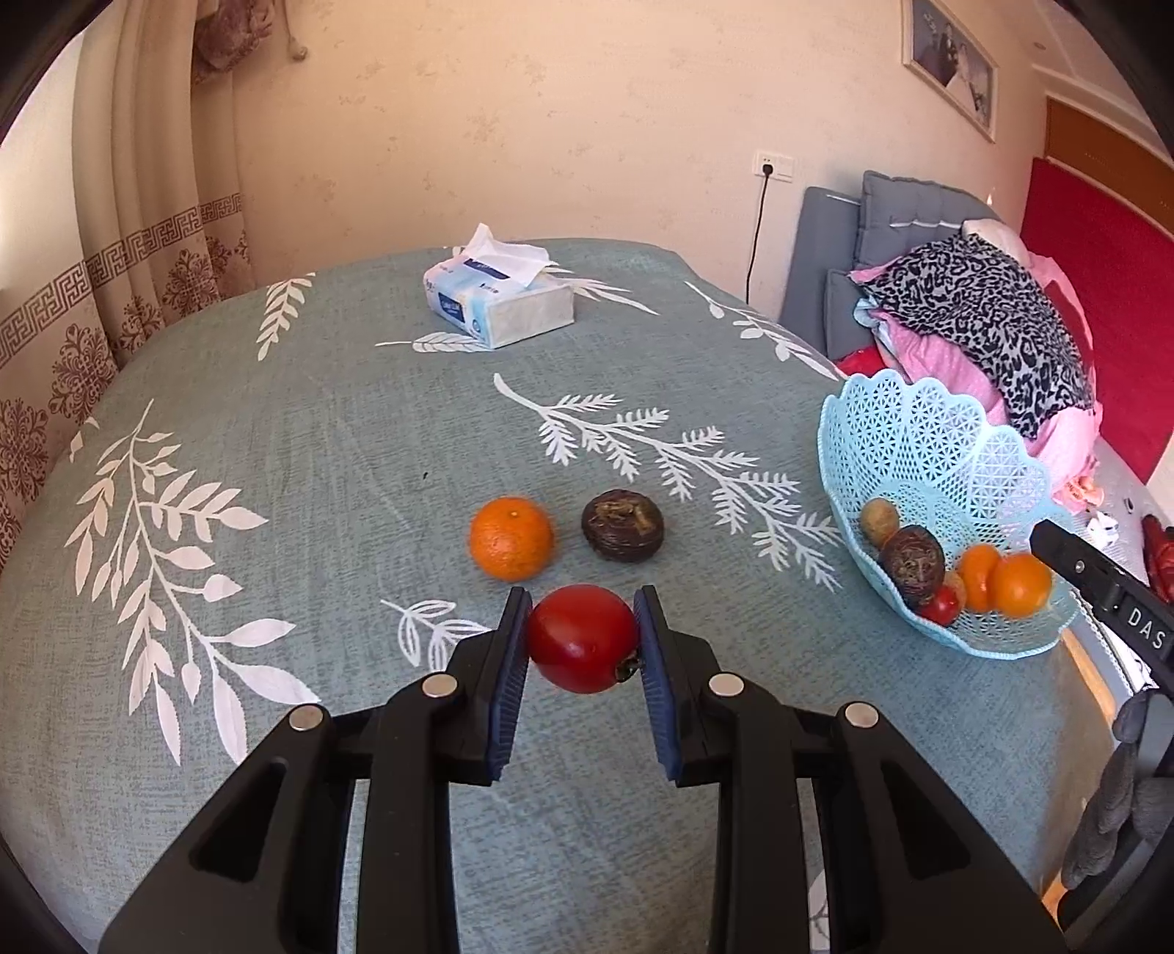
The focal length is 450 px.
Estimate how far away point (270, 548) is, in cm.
20.8
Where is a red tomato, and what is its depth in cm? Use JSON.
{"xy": [584, 637], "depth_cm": 10.4}
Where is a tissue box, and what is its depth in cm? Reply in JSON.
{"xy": [500, 305], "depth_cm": 33.9}
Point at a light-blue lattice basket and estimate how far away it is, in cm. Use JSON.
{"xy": [932, 448], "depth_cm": 26.3}
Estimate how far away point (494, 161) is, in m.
0.897
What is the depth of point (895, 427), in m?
0.268
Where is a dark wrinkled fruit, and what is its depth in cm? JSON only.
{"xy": [622, 525], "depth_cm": 21.4}
